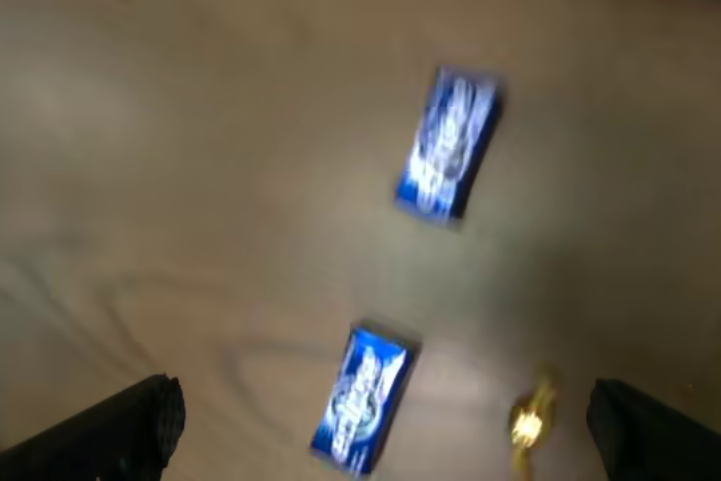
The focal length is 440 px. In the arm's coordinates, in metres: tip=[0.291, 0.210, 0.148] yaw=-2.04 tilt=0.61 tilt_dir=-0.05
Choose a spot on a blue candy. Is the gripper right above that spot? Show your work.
Blue candy: at (362, 400)
Spot straight below the gripper: (468, 315)
Error right in the image ≈ -0.055 m
Error up in the image ≈ -0.048 m
Image right, in the arm's axes = (cos(yaw), sin(yaw)) = (cos(-2.04), sin(-2.04)) = (-0.452, -0.892)
Image up, in the arm's axes = (-sin(yaw), cos(yaw)) = (0.892, -0.452)
Move = error right × image right + error up × image up = -0.055 × (-0.452, -0.892) + (-0.048) × (0.892, -0.452) = (-0.018, 0.071) m
Target = tip + move = (0.291, 0.210) + (-0.018, 0.071) = (0.273, 0.281) m
Distance to move = √((-0.018)² + 0.071²) = 0.073 m
Lined up (within 0.02 m)? 0.073 ≥ 0.02, so no
